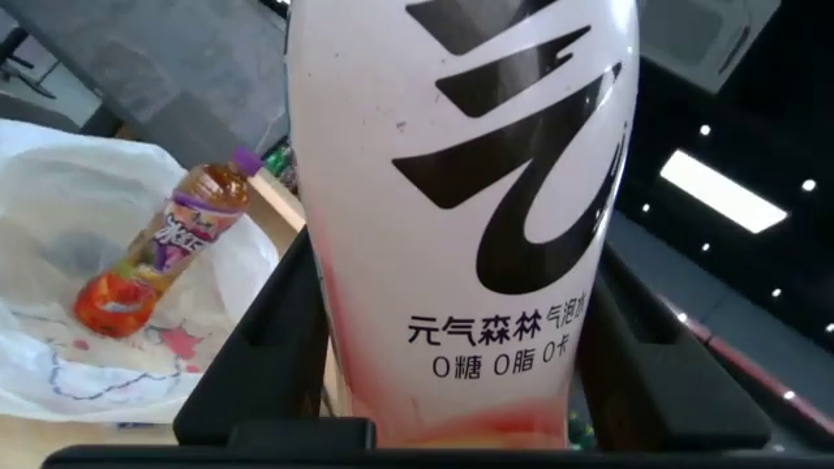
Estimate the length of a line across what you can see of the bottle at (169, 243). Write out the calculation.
Real span ≈ 22.3 cm
Edge pixels: (92, 329), (252, 154)
Span in pixels = √((252 - 92)² + (329 - 154)²) = 237 px
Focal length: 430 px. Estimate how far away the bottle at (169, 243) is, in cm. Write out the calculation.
Distance from the camera = focal length × real span / span in pixels = 430 × 22.3 / 237 = 40.5 cm
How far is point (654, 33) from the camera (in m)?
3.141
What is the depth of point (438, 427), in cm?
8.6
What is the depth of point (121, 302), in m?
0.400
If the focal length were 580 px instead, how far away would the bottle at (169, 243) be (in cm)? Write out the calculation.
Distance from the camera = focal length × real span / span in pixels = 580 × 22.3 / 237 = 54.6 cm
